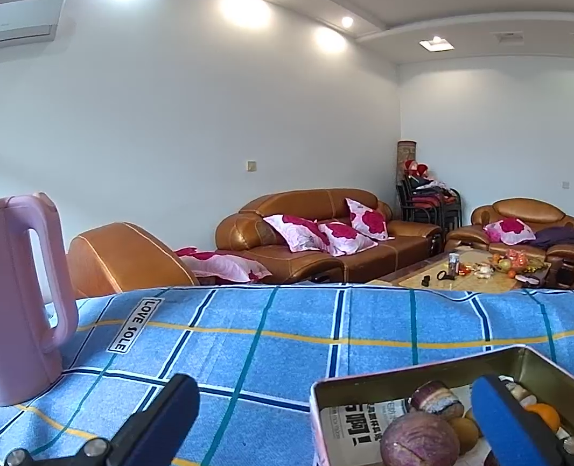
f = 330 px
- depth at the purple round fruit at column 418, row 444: 0.15m
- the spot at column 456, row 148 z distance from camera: 3.82m
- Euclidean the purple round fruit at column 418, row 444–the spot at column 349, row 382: 0.08m
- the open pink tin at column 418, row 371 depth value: 0.22m
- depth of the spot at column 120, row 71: 1.95m
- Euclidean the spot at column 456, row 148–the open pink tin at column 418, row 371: 4.34m
